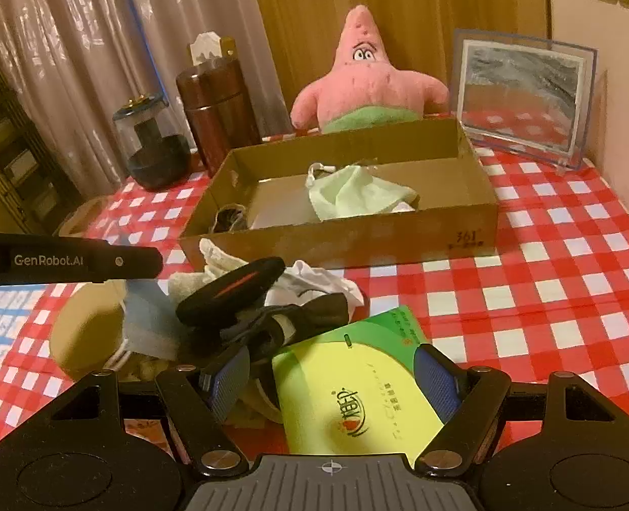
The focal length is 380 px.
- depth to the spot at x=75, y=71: 145.2 cm.
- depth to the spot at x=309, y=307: 24.9 cm.
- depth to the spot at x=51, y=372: 37.3 cm.
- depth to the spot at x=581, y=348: 25.4 cm.
